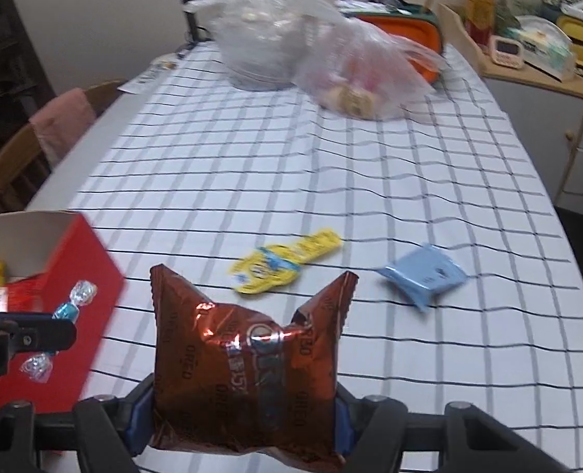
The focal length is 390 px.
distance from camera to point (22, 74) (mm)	2451
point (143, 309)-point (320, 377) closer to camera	point (320, 377)
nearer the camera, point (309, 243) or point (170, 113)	point (309, 243)
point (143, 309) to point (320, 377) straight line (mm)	309
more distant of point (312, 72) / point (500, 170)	point (312, 72)
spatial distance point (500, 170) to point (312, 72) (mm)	336
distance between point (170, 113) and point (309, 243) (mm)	445
